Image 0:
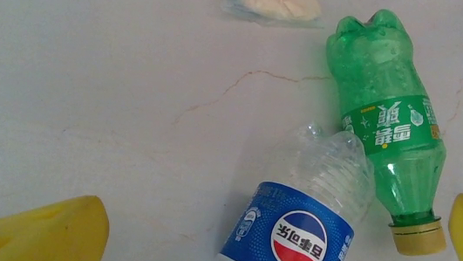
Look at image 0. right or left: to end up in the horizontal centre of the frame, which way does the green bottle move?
left
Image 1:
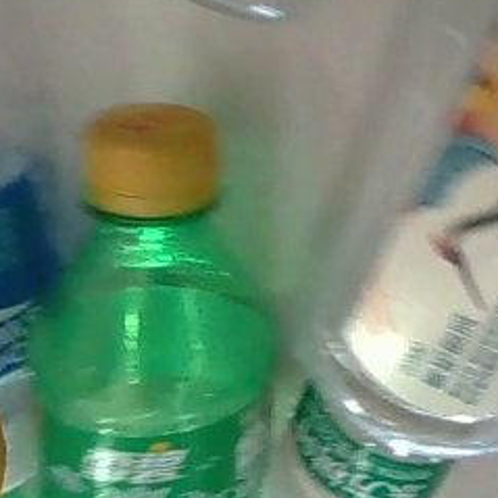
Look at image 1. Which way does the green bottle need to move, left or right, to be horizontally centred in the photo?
right
